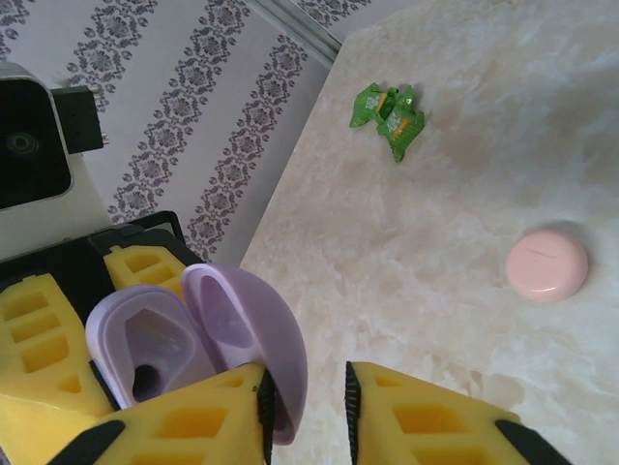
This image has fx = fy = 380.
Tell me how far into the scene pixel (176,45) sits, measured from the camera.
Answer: 63.7 centimetres
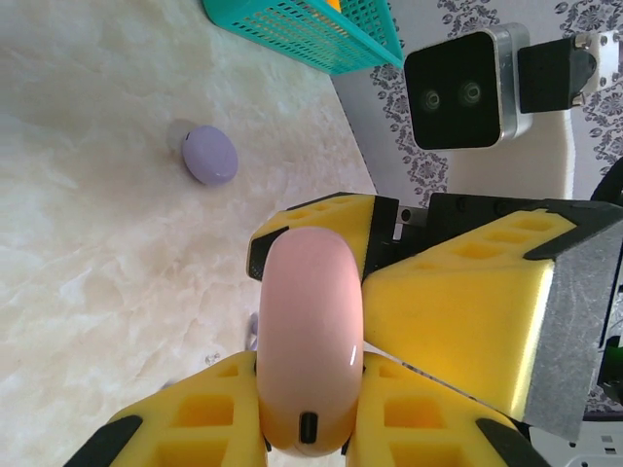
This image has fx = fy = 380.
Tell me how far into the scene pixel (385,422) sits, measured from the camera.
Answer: 6.7 centimetres
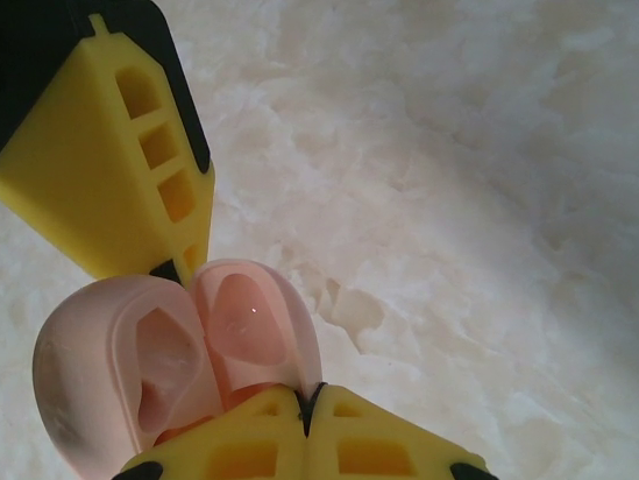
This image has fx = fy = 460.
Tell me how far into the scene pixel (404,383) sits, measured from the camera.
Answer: 23.0 centimetres
